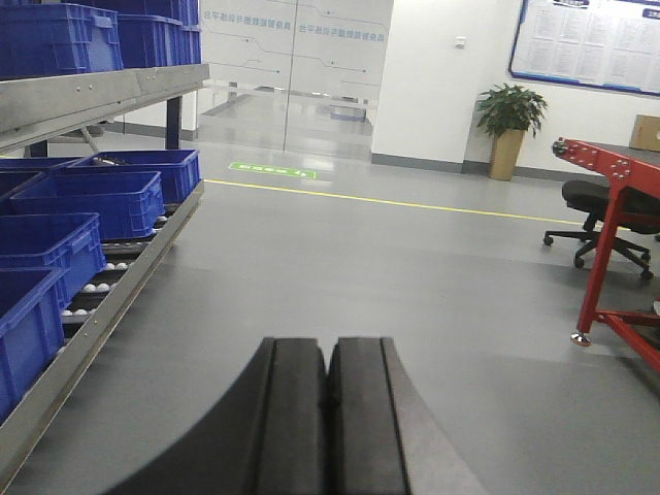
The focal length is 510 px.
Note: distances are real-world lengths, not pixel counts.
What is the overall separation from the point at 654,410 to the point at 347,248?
5.209ft

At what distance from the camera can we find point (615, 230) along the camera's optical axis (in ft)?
6.63

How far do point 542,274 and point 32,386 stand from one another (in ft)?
8.48

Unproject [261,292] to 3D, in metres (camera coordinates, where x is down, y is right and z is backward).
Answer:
(0.297, -0.258, -2.225)

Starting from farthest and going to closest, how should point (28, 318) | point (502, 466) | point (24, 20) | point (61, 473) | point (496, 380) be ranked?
point (496, 380)
point (502, 466)
point (61, 473)
point (24, 20)
point (28, 318)

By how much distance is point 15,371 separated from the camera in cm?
92.9

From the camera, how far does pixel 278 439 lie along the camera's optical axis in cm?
8.3

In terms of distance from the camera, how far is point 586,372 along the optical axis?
1.92 metres

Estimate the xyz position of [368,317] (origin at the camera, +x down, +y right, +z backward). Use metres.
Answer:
(0.389, 0.206, -2.133)

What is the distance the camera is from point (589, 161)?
7.339 feet

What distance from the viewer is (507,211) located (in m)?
4.05

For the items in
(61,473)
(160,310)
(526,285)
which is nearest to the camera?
(61,473)

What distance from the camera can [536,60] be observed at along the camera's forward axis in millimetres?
5287

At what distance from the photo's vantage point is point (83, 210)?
5.518ft

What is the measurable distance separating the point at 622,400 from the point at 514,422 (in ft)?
1.59

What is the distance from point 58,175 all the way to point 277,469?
7.054 ft

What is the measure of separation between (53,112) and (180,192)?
1212 mm

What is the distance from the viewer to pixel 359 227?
10.721 ft

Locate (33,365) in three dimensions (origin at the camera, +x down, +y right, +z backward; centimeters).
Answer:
(27.5, -56.1, -99.4)

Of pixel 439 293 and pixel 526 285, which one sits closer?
pixel 439 293

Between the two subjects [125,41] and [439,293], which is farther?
[439,293]

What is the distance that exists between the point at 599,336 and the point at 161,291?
1.90 meters

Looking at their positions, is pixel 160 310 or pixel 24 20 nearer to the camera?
pixel 24 20
